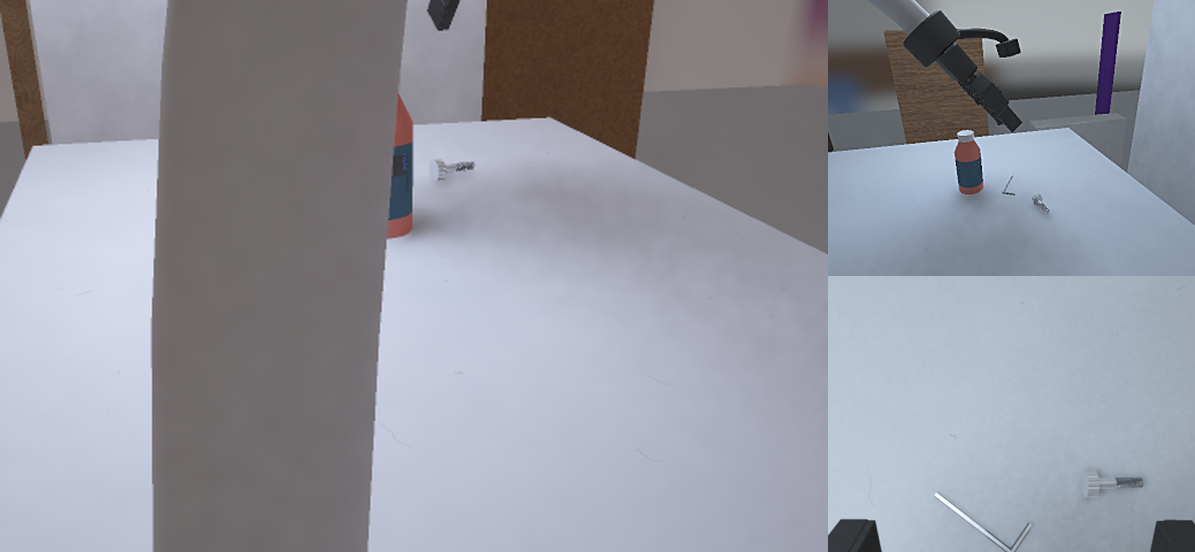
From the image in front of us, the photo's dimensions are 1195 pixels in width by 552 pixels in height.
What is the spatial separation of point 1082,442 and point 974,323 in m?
0.13

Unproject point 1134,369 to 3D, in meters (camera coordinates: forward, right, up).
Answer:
(0.277, 0.100, 0.036)

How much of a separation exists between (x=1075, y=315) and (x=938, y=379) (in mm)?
125

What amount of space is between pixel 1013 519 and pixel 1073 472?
0.06 meters

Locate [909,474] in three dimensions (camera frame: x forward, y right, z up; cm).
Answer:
(24.4, -7.3, -4.3)

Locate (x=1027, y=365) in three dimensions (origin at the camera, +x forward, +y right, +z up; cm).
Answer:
(27.2, 1.2, 3.8)

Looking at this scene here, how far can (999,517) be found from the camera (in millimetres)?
240

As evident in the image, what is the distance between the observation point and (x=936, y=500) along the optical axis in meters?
0.24

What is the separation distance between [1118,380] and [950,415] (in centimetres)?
13.5

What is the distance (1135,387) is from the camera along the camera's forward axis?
0.27m

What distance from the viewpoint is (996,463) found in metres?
0.25

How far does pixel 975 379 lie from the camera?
0.872ft

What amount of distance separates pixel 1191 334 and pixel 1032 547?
217 millimetres

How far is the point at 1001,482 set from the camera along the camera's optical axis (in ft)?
0.81

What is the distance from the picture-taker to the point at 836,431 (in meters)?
0.25

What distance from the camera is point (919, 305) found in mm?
279

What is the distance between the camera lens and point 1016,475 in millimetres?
249
